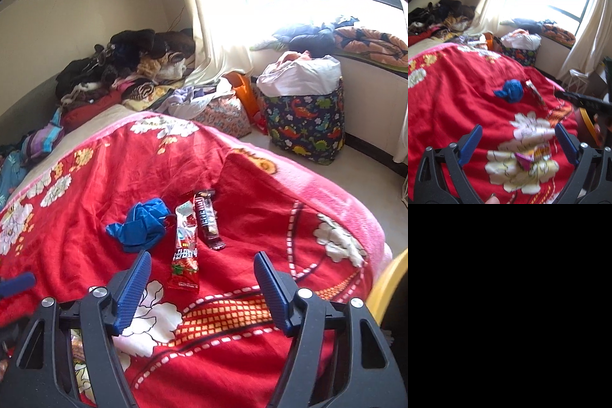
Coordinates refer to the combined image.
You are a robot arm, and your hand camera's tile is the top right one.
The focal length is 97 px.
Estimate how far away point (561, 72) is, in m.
1.24
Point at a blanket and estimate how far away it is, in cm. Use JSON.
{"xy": [455, 94], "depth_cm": 18.0}
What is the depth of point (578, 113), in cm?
30.4
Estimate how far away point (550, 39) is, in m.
1.19
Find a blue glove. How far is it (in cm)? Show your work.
Pixel: (510, 92)
Opposite edges: (504, 84), (518, 102)
Span in the image = √((518 − 504)² + (102 − 84)²) = 23 px
Real span ≈ 5.9 cm
Distance from the camera = focal length × real span / span in the image = 97 × 5.9 / 23 = 24.9 cm
